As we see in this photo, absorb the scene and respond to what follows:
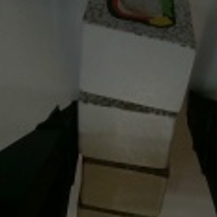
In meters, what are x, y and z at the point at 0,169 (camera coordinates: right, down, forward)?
(-0.032, 0.013, 0.089)

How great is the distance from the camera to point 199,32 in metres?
0.139

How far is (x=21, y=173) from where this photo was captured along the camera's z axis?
87 mm

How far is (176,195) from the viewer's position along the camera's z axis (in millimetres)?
181

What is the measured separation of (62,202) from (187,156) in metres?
0.077

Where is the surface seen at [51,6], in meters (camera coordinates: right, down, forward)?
(-0.028, -0.038, 0.144)

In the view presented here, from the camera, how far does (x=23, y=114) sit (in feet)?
0.594

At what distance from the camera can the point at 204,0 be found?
5.17 inches

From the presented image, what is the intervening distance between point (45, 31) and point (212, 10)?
0.272ft

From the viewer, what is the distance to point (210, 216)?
187 mm

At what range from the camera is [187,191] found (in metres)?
0.178

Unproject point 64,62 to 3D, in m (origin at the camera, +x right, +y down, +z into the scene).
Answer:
(-0.024, -0.019, 0.159)

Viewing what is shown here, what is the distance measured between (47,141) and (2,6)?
7.2 centimetres

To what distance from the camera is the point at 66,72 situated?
0.161 metres

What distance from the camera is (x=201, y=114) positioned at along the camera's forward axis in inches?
4.97
